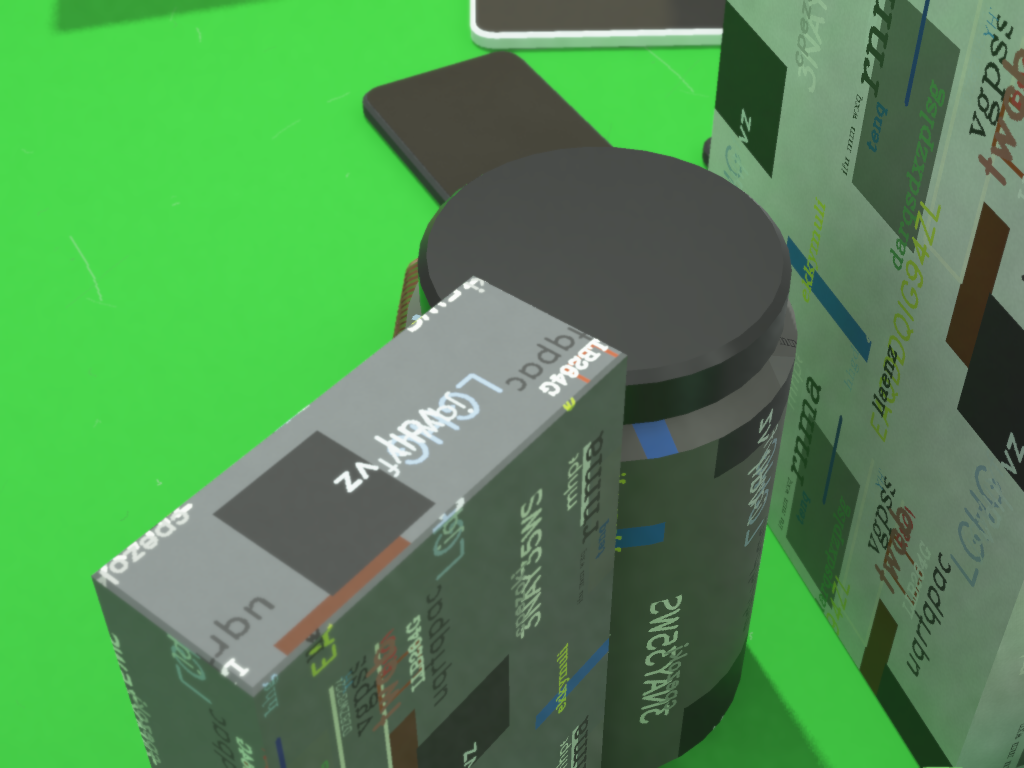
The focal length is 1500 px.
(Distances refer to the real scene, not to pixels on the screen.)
direct distance the spot at pixel x=611, y=12–the spot at pixel x=802, y=242 = 30.1 cm
the spot at pixel x=651, y=68 depth (from camera) = 64.1 cm
the spot at pixel x=512, y=251 distance from viewpoint = 32.1 cm
